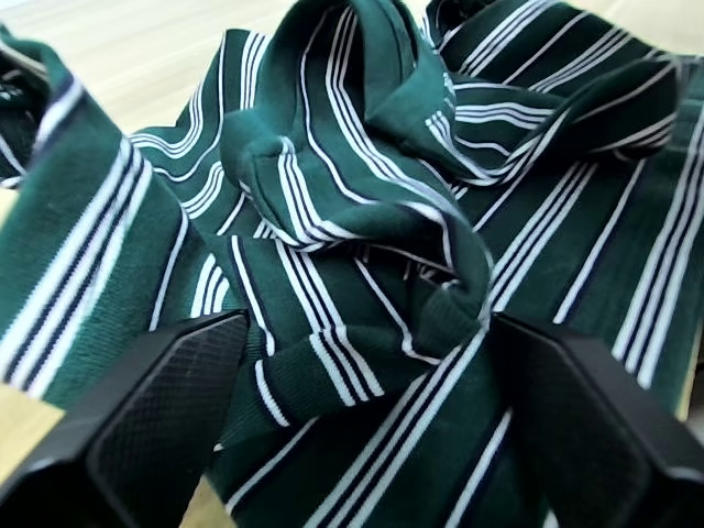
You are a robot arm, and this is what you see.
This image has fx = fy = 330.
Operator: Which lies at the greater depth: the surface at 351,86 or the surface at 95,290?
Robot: The surface at 351,86.
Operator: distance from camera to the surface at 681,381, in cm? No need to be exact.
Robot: 8 cm.
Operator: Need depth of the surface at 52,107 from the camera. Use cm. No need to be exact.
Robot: 8 cm.
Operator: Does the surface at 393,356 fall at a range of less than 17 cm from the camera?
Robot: Yes.
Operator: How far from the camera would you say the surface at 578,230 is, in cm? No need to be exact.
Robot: 11 cm.
